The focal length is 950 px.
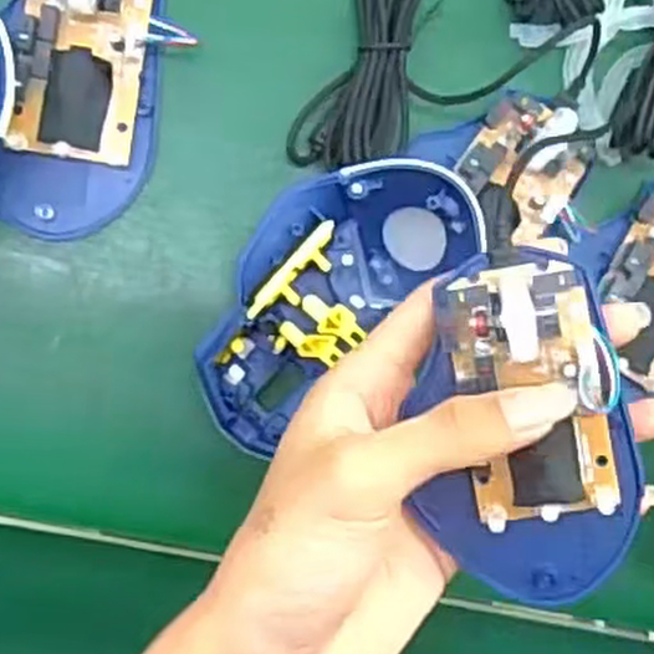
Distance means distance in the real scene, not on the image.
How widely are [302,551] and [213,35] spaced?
20.7 cm

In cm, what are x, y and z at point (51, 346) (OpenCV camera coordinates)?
(-10.3, 0.7, 36.5)

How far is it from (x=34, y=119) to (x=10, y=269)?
0.184ft

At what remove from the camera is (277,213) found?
0.336 m

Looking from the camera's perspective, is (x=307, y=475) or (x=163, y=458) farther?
(x=163, y=458)

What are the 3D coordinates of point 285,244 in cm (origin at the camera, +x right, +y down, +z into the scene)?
(-1.5, -2.9, 33.8)

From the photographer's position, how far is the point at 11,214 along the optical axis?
14.09 inches

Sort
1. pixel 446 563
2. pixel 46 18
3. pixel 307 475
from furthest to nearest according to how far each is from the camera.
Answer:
pixel 46 18 → pixel 446 563 → pixel 307 475

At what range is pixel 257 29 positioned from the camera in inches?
14.68

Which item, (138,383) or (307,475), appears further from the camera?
(138,383)

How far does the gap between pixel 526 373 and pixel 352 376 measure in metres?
0.055

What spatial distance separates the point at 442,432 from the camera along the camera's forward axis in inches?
10.64

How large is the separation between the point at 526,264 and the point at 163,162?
0.151 metres

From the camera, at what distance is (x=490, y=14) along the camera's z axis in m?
0.385

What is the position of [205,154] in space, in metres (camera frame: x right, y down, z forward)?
(-0.047, -0.067, 0.370)

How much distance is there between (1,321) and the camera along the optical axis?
14.32 inches

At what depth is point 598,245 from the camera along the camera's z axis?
38.9cm

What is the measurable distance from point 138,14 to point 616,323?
0.681 feet

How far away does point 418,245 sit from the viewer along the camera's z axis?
357mm

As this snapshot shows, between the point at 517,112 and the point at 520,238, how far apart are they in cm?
5.0

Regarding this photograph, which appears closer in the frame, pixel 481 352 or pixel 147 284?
pixel 481 352

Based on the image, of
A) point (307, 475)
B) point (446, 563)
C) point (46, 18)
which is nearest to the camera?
point (307, 475)

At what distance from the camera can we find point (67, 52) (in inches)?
13.89
